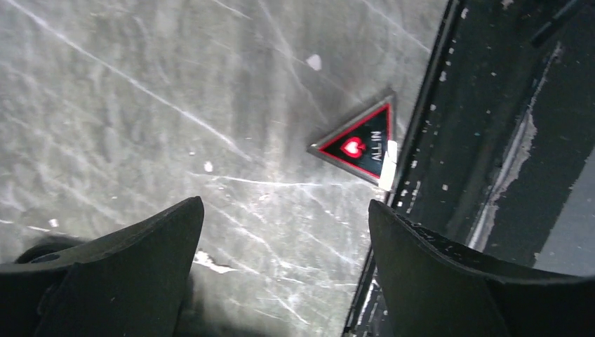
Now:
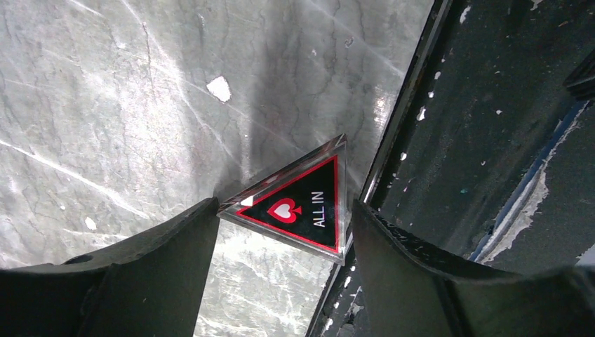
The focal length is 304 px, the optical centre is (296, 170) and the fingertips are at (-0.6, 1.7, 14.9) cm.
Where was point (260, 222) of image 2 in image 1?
[334, 157]
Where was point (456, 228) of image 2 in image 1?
[475, 166]
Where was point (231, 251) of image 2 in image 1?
[308, 189]
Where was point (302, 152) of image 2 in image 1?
[365, 105]
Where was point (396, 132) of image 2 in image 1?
[427, 90]
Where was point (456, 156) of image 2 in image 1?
[469, 106]
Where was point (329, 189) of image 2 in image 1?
[384, 129]
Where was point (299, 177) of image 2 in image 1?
[363, 121]
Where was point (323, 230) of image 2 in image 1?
[379, 163]
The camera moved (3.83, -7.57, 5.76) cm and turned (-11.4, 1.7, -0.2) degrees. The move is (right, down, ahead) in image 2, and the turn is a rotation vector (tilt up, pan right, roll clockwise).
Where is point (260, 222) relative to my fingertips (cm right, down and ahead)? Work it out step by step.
Match in image 1: (334, 157)
Lens distortion: small
Corrected for the turn = (334, 157) rotated by (11.4, -1.7, 0.2) degrees = (326, 95)
Disparity in y = 95 − 222 = -127 px
Pixels from centre = 95 − 170 = -75 px
Depth = (focal length × move down − pixels from centre × move ahead) / disparity = (304 × (-7.57) − (-75) × 5.76) / (-127) = (-2301.28 − (-432)) / (-127) = -1869.28 / (-127) = 14.7 cm
Right of the camera = (x − centre x) × depth / focal length = (260 − 296) × 14.7 / 304 = -1.7 cm
Down from the camera = (y − centre y) × depth / focal length = (222 − 170) × 14.7 / 304 = 2.5 cm
Offset = (right, down, depth) − fingertips = (-1.7, 2.5, 14.7) − (-0.6, 1.7, 14.9) = (-1.1, 0.8, -0.2) cm
Is that point where the fingertips would close? yes
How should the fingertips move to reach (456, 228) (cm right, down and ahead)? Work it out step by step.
Match in image 1: (475, 166)
Lens distortion: small
Corrected for the turn = (475, 166) rotated by (11.4, -1.7, 0.2) degrees = (467, 106)
Disparity in y = 106 − 228 = -122 px
Pixels from centre = 106 − 170 = -64 px
Depth = (focal length × move down − pixels from centre × move ahead) / disparity = (304 × (-7.57) − (-64) × 5.76) / (-122) = (-2301.28 − (-368.64)) / (-122) = -1932.64 / (-122) = 15.8 cm
Right of the camera = (x − centre x) × depth / focal length = (456 − 296) × 15.8 / 304 = 8.3 cm
Down from the camera = (y − centre y) × depth / focal length = (228 − 170) × 15.8 / 304 = 3.0 cm
Offset = (right, down, depth) − fingertips = (8.3, 3.0, 15.8) − (-0.6, 1.7, 14.9) = (8.9, 1.3, 0.9) cm
Is that point where the fingertips would close? no
